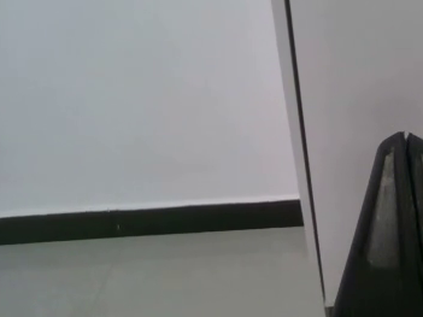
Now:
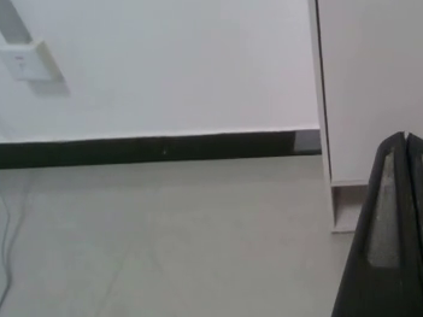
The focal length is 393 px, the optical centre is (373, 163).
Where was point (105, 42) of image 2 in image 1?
[26, 104]
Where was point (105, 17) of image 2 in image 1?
[21, 74]
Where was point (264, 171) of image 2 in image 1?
[242, 252]
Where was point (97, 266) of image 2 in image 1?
out of view
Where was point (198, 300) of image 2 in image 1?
out of view
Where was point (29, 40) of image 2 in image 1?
out of view
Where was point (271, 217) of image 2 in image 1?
out of view
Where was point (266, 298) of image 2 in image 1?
out of view
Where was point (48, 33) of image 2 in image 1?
out of view
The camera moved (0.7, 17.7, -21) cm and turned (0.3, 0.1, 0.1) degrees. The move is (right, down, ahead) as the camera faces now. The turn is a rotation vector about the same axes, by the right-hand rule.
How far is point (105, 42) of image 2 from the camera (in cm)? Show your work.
Same point in image 1: (26, 104)
Lens distortion: too large to triangulate
Depth ≈ 87.3 cm
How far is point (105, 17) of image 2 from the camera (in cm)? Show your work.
Same point in image 1: (21, 74)
Lens distortion: too large to triangulate
Depth ≈ 84.1 cm
